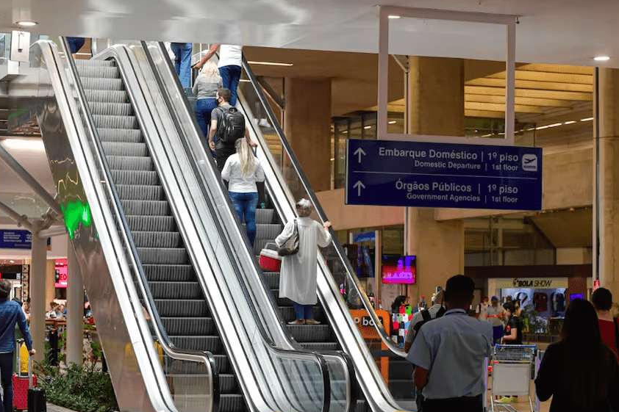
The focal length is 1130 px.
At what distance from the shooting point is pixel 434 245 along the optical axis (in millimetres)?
25852

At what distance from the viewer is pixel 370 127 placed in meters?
38.1

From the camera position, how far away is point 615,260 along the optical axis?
20.3 meters

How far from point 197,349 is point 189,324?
373mm

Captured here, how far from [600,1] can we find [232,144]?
24.3 ft

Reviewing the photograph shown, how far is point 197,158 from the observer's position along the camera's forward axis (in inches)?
561

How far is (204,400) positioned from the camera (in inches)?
413

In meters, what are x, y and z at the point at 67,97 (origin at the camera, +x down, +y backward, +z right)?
(-1.48, -15.39, -3.30)

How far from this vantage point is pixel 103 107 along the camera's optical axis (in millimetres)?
16025

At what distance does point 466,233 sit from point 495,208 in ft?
124

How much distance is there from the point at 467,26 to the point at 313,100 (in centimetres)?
2273

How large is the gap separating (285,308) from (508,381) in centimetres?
263

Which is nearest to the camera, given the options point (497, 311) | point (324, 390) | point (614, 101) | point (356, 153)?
point (356, 153)

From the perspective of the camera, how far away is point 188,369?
35.4 ft

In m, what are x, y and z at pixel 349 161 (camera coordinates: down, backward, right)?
(-0.32, -8.04, 0.28)

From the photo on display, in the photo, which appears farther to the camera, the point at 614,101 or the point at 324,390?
the point at 614,101

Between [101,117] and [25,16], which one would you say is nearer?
[25,16]

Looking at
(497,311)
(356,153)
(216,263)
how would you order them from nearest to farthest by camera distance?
(356,153), (216,263), (497,311)

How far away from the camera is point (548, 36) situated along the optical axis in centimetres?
894

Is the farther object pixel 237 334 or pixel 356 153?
pixel 237 334

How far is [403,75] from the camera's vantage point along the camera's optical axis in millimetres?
29873

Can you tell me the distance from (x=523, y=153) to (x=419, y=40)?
141cm

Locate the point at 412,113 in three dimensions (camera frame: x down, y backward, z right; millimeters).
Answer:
(-2101, -25732, 2342)
